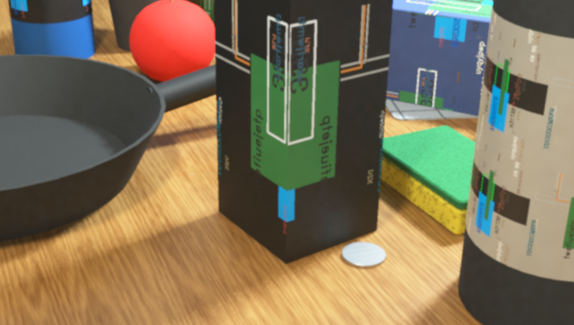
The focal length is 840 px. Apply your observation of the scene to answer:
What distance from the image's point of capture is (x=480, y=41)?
650mm

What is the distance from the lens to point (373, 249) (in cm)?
49.0

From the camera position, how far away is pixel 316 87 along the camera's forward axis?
44.1 centimetres

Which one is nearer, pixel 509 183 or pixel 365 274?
pixel 509 183

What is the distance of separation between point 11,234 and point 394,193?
0.243m

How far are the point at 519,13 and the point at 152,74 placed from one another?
41.2cm

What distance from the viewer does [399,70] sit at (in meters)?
0.689

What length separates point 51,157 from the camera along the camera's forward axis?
0.588 meters

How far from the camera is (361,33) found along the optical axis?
44.5cm

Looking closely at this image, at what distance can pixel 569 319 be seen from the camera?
404 millimetres

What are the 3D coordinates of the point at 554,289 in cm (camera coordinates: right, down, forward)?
(12.5, 5.9, 39.8)

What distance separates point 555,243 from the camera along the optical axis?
38.9 centimetres

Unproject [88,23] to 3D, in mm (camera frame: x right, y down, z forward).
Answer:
(-186, -130, 785)

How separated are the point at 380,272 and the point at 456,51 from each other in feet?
0.831

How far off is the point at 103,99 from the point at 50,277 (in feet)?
0.692
